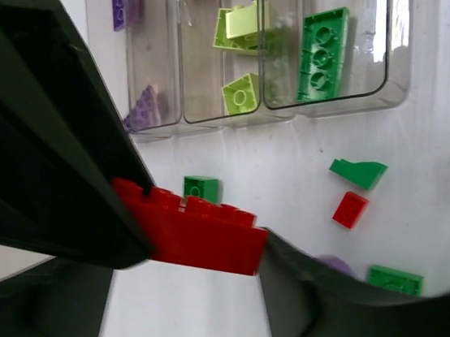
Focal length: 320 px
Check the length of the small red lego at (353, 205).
I make the small red lego at (353, 205) about 2.6 centimetres.
